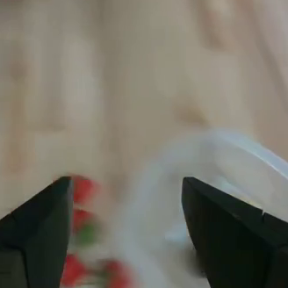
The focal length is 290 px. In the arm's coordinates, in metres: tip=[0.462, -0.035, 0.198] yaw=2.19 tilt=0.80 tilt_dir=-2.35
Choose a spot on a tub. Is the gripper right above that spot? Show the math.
Tub: at (166, 233)
Going straight down, the gripper lands at: (153, 240)
Error right in the picture ≈ 0.013 m
Error up in the picture ≈ 0.005 m
Picture right, in the arm's axes = (cos(yaw), sin(yaw)) = (cos(2.19), sin(2.19)) = (-0.580, 0.814)
Picture up, in the arm's axes = (-sin(yaw), cos(yaw)) = (-0.814, -0.580)
Move = error right · picture right + error up · picture up = 0.013 · (-0.580, 0.814) + 0.005 · (-0.814, -0.580) = (-0.012, 0.008) m
Target = tip + move = (0.462, -0.035) + (-0.012, 0.008) = (0.450, -0.027) m
Distance to move = √((-0.012)² + 0.008²) = 0.014 m
Lined up (within 0.02 m)? 0.014 < 0.02, so yes
